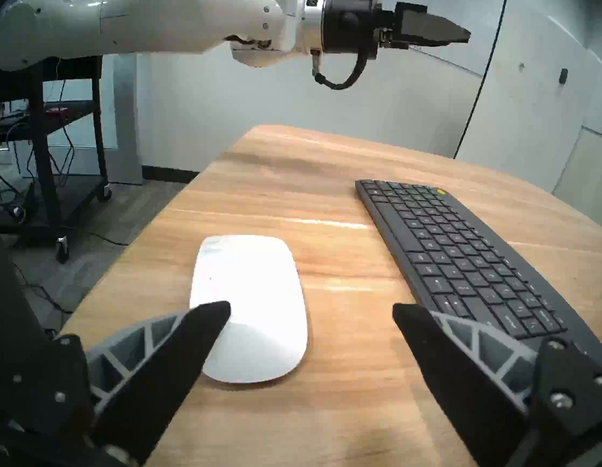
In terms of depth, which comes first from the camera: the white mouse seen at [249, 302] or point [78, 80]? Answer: The white mouse seen at [249, 302] is nearer.
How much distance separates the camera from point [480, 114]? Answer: Its depth is about 163.3 cm.
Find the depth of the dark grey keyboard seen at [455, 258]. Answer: I'd say 20.2 cm.
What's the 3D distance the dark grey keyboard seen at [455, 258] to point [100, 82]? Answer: roughly 214.2 cm
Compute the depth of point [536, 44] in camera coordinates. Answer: 134.0 cm.
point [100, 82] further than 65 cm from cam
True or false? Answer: True.
